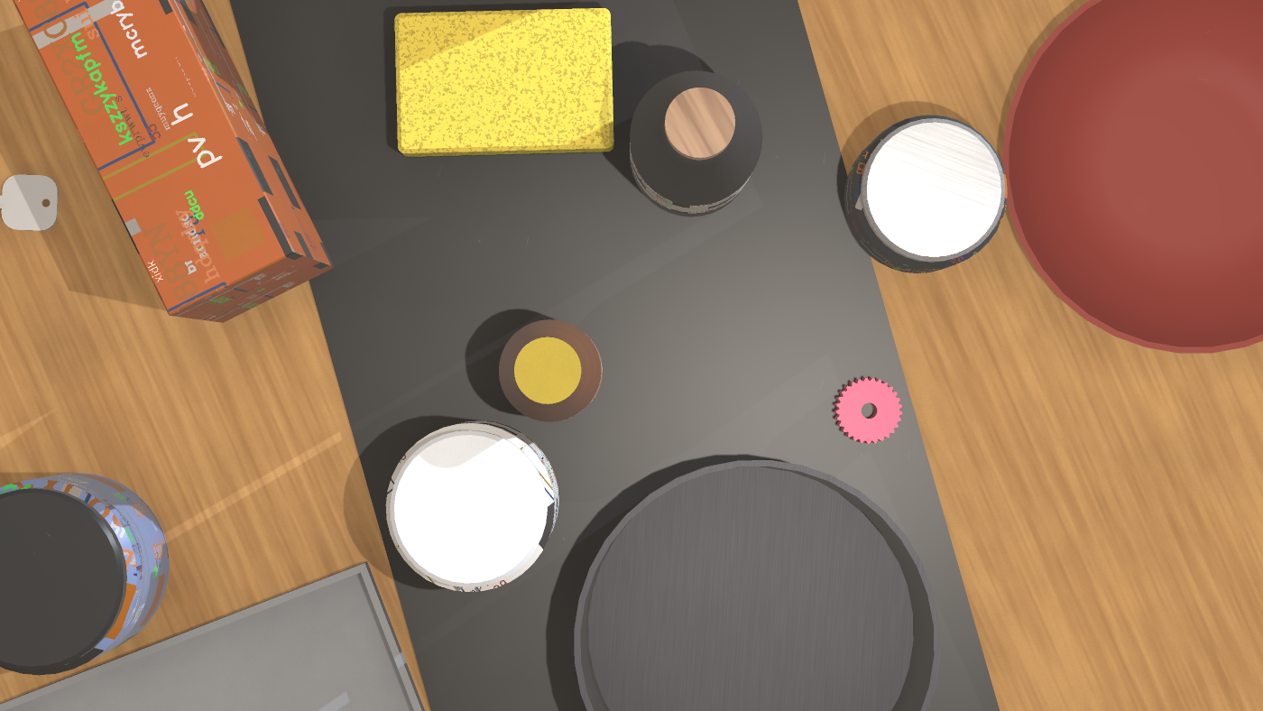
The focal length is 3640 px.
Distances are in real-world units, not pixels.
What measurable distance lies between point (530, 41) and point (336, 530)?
10.13 inches

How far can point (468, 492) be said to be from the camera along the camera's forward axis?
5.412ft

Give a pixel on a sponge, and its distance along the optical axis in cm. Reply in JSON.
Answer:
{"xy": [504, 82], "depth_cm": 174.3}

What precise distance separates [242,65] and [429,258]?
0.132 metres

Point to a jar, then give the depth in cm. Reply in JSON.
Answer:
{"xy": [472, 505], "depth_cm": 164.9}

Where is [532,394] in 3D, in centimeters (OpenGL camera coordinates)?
(-4.4, -1.8, -162.9)

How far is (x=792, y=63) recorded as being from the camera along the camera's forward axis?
1.779 metres

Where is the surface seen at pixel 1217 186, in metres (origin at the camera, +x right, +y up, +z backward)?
(0.286, 0.083, -1.778)

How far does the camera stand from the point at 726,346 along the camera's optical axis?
177.8cm

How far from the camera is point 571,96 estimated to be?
1743 mm

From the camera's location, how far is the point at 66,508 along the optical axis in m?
1.639

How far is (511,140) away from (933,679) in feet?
1.072

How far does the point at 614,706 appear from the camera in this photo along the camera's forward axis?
1.773 meters

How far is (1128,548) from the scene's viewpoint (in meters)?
1.781

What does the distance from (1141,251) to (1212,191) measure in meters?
0.045

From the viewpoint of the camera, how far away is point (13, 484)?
5.441 ft
